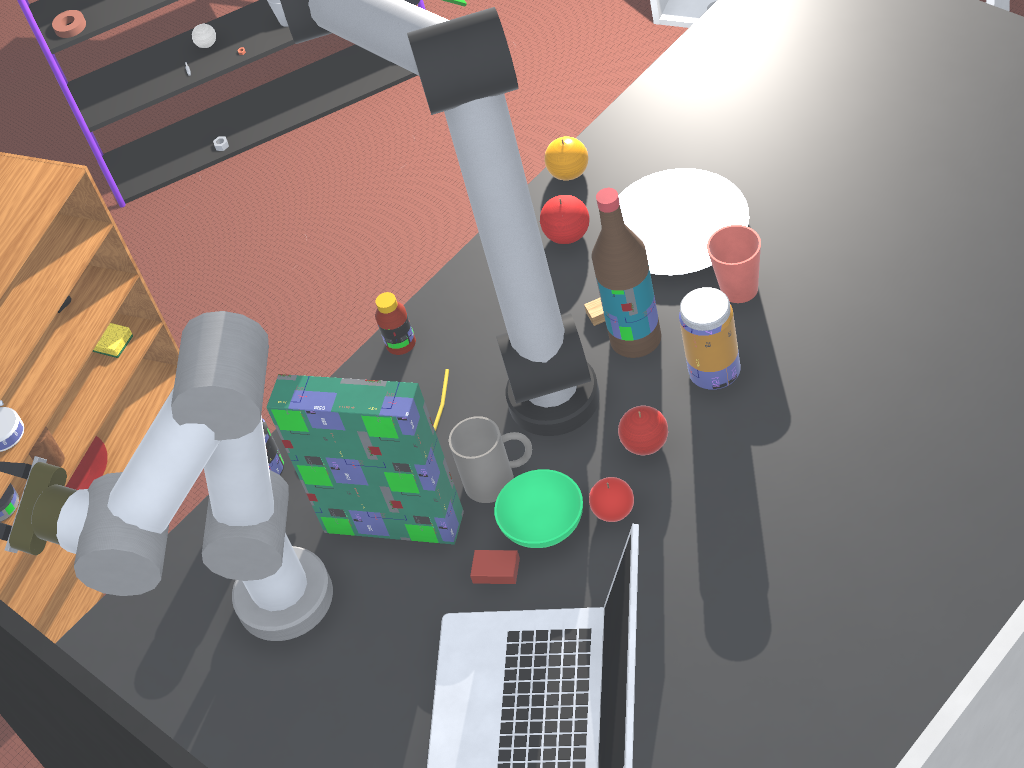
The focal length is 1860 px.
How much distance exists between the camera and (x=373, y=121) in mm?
4512

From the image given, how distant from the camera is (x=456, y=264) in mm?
2880

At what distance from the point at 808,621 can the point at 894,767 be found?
228 millimetres

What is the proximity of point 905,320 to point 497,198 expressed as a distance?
2.218 ft

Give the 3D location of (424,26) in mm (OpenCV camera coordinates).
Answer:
(-106, -433, 2251)

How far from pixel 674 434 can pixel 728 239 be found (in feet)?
1.028

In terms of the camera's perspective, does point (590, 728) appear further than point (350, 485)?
No

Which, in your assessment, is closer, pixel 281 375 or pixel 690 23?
pixel 281 375

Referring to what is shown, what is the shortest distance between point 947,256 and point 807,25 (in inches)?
22.13

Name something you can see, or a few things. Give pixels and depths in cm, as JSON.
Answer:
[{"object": "block", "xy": [495, 566], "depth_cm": 249.4}, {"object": "laptop", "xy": [539, 683], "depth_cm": 238.0}]

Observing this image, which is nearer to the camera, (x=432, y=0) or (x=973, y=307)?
(x=973, y=307)

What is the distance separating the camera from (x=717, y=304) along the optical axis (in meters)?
2.543

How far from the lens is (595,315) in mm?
2740

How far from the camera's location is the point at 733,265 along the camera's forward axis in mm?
2648

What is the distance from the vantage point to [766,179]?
2873 millimetres

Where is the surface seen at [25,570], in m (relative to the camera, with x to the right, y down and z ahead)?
(-0.957, 0.367, 3.652)

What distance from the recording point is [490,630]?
2444 millimetres

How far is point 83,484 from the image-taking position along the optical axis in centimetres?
375.3
